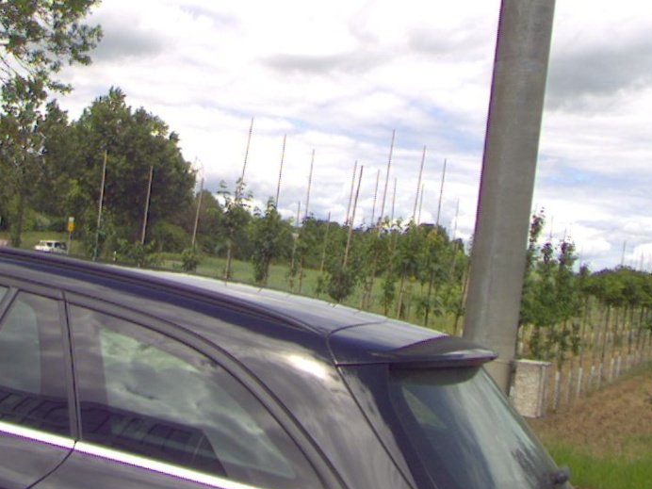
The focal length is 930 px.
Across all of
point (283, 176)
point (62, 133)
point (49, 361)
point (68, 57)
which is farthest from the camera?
point (62, 133)

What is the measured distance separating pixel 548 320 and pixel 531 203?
1270 centimetres

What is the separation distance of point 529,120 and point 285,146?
13560mm

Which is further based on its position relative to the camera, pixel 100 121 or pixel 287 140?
pixel 100 121

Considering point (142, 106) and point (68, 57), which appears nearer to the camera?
point (68, 57)

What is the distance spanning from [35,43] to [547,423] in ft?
91.4

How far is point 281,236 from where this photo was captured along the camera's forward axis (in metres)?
18.8

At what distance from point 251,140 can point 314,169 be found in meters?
3.34

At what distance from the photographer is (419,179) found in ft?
61.1

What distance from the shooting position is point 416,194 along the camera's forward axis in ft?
61.2

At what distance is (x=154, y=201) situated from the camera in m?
67.0

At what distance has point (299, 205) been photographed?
25.7 meters

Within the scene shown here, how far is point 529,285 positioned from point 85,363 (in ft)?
9.57

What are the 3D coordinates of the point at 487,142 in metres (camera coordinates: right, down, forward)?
(0.90, -0.56, 5.61)

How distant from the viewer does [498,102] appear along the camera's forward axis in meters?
5.60

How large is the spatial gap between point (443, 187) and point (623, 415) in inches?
247

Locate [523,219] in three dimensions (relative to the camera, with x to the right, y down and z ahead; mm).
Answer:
(1090, -135, 5550)

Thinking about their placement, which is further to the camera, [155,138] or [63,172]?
[155,138]

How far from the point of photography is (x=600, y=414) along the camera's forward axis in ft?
66.8

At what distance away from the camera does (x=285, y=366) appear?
7.27 feet

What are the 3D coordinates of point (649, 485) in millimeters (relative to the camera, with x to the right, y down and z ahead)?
(3581, 2630, 11233)

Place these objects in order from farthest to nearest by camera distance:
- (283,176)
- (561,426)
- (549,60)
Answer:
(283,176) > (549,60) > (561,426)

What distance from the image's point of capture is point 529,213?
219 inches
